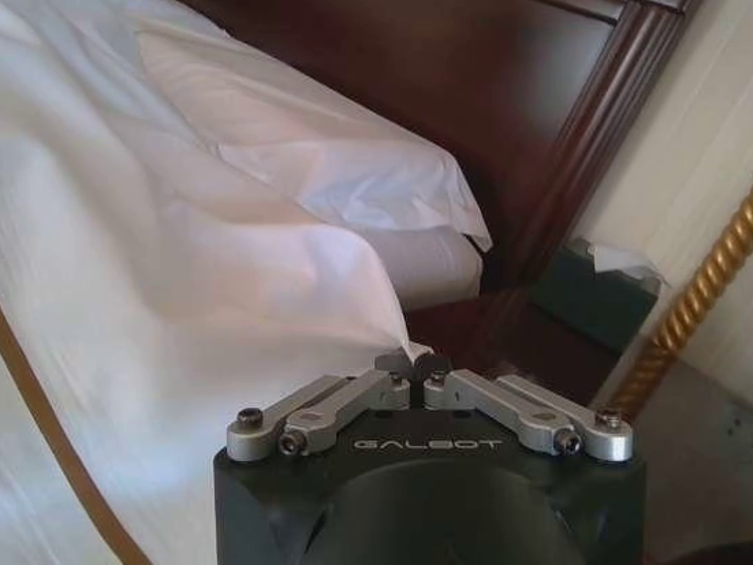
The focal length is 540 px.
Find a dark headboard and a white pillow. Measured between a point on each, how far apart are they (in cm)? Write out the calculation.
Dark headboard: pixel (513, 34), depth: about 88.5 cm
White pillow: pixel (351, 167), depth: about 63.6 cm
Gap across the image: about 35.9 cm
Depth gap = 88.5 - 63.6 = 24.9 cm
Distance = sqrt(gap across the image^2 + depth gap^2) = sqrt(35.9^2 + 24.9^2) = 43.7 cm
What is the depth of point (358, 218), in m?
0.670
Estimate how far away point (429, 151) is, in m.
0.796
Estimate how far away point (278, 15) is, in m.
1.247
